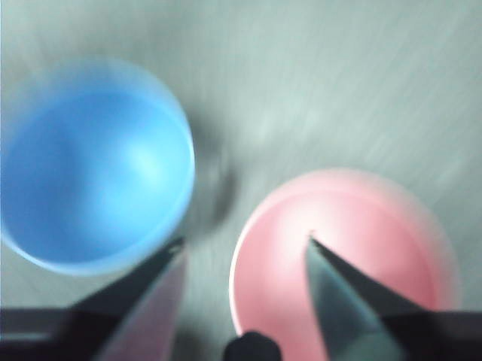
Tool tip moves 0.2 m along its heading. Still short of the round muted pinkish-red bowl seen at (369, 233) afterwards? No
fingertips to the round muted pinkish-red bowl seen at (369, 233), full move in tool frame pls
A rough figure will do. 0.10 m right, 0.08 m down, 0.14 m forward
